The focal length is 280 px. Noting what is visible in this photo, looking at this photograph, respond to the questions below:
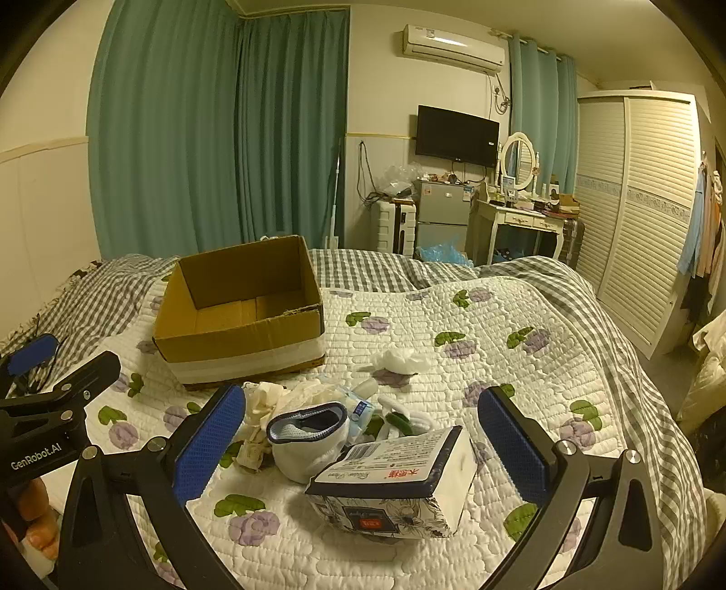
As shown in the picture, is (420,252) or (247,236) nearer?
(420,252)

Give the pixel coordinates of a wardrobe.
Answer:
(645,209)

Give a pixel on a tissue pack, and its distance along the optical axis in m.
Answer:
(395,486), 0.144 m

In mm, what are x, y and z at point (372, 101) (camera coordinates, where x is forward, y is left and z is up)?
(1800, -82, 1614)

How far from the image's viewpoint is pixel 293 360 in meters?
0.350

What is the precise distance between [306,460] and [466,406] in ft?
0.663

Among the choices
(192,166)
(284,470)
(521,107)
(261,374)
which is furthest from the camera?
(521,107)

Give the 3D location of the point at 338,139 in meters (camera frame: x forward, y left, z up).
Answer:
(2.001, 0.198, 1.351)

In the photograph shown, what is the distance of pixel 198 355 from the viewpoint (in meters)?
0.286

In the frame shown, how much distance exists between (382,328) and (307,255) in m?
0.166

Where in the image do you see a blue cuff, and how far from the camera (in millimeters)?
[309,436], 174 millimeters

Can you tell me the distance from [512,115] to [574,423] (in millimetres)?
2638

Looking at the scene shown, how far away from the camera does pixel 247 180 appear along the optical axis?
202.5 cm

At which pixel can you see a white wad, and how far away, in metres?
[399,361], 0.348 metres

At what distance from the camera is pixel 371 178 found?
82.34 inches

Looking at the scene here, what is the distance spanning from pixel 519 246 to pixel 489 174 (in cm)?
69.8

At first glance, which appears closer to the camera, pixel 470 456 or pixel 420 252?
pixel 470 456

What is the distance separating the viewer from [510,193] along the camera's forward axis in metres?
1.975

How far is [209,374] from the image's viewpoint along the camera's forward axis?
1.020ft

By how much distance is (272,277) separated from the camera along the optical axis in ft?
1.535

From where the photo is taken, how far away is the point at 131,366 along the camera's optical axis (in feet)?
1.072
